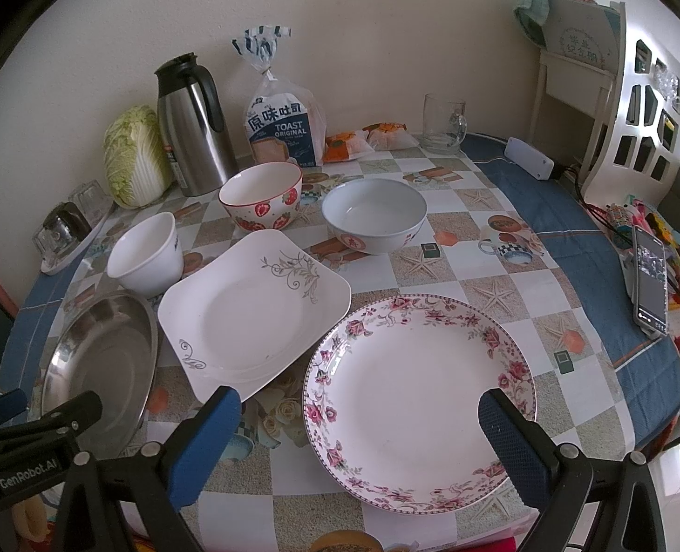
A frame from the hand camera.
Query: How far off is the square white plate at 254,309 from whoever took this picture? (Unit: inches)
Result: 11
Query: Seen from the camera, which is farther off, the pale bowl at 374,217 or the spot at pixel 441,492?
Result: pale bowl at 374,217
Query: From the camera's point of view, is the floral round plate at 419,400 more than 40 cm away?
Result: Nope
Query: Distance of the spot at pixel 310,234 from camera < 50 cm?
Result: Yep
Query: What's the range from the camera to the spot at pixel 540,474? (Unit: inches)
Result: 2
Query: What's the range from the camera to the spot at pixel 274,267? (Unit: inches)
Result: 12
